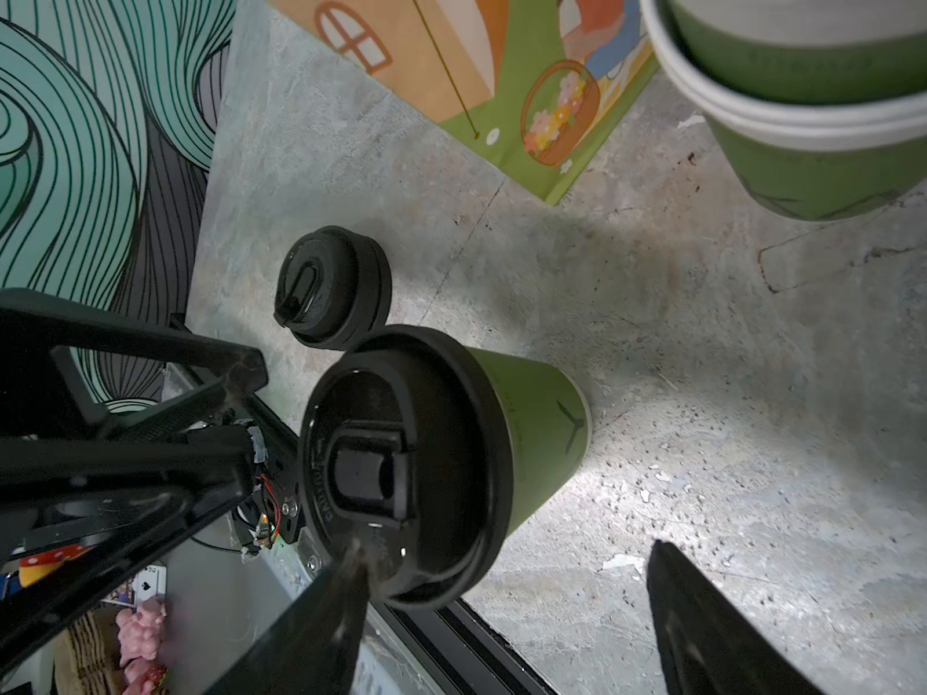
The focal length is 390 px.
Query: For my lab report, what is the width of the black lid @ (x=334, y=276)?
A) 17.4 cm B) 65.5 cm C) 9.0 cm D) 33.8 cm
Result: C)
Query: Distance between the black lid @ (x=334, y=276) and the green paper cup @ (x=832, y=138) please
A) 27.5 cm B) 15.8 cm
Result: A)
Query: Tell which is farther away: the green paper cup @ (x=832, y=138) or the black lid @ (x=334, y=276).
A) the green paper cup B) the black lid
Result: B)
